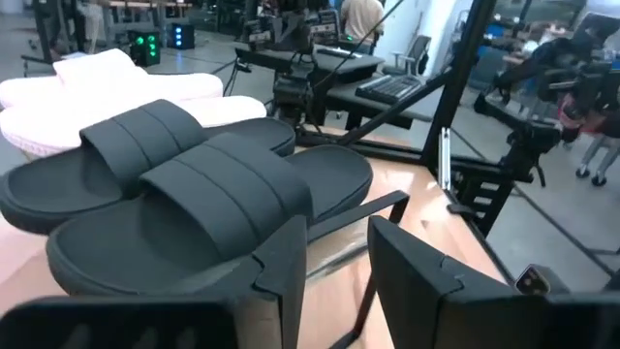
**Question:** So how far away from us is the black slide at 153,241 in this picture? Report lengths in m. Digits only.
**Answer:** 0.19

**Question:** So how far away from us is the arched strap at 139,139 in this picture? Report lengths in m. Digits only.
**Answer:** 0.23

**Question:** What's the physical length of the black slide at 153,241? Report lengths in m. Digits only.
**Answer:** 0.25

